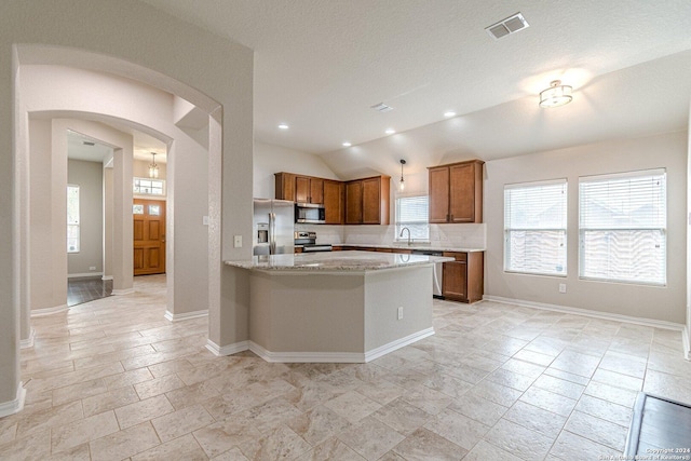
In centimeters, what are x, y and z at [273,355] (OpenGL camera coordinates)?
(-67, -117, -298)

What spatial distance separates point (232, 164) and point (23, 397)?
2358 mm

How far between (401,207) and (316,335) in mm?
4714

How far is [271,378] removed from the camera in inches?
104

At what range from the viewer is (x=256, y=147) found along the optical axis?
256 inches

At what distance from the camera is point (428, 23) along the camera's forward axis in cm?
271

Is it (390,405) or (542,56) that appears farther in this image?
(542,56)

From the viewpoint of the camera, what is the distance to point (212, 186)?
10.8 ft

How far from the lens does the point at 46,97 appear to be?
3432mm

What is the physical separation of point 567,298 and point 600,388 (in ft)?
9.07

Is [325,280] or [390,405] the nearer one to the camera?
[390,405]

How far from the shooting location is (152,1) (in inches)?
99.0

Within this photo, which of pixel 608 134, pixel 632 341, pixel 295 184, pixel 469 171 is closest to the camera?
pixel 632 341

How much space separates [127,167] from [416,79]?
573 cm

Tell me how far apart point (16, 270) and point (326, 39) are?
303 centimetres

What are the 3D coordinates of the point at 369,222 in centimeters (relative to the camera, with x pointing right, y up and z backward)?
(56, 17, -733)

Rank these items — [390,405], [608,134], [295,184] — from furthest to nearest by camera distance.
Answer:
1. [295,184]
2. [608,134]
3. [390,405]

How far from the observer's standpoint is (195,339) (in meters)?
3.59

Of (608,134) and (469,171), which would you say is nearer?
(608,134)

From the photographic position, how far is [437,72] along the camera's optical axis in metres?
3.55

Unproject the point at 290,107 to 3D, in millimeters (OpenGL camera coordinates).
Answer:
(-796, 1796, -4648)

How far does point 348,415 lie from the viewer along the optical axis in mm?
2119

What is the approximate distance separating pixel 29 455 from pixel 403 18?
3.83 meters
